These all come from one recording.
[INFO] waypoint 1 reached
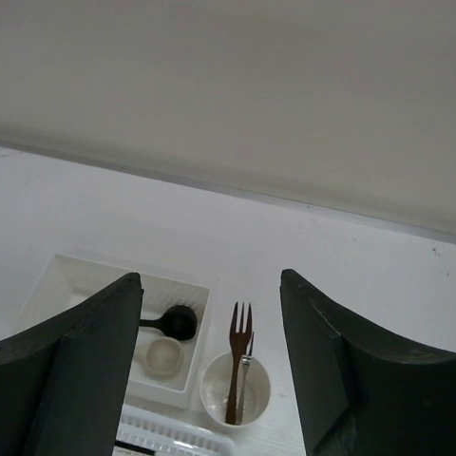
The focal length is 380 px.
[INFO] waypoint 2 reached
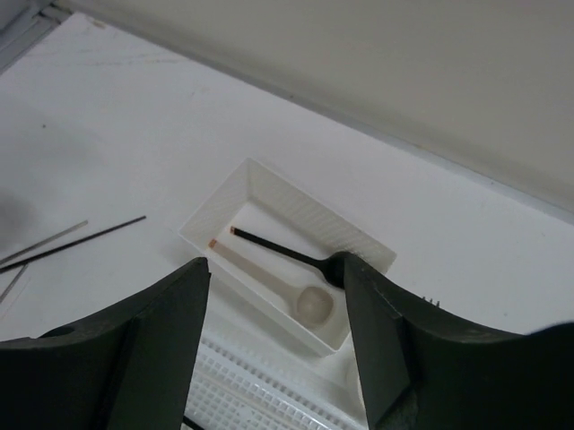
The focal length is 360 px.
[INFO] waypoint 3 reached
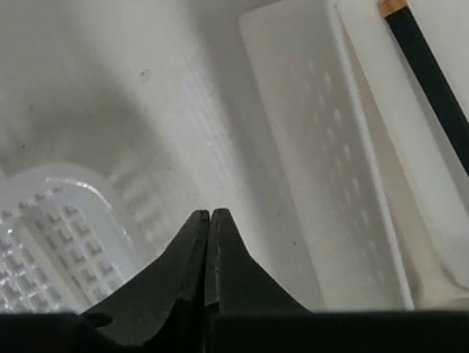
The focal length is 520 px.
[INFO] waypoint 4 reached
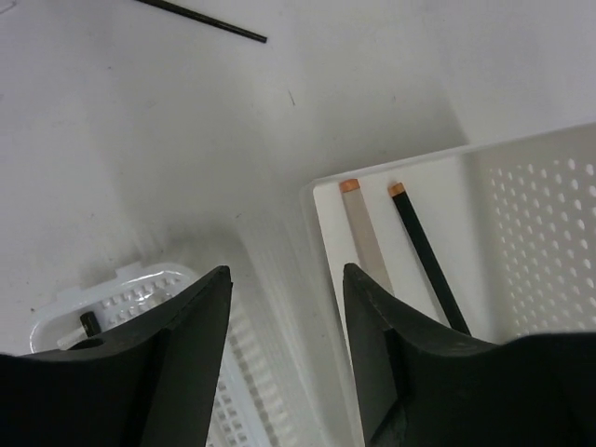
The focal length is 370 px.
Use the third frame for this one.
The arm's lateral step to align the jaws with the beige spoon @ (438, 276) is 10 centimetres to the right.
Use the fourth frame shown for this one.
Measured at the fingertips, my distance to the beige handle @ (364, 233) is 10 centimetres.
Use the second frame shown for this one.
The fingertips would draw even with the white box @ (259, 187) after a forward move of 27 centimetres.
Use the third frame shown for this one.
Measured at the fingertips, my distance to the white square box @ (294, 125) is 7 centimetres.
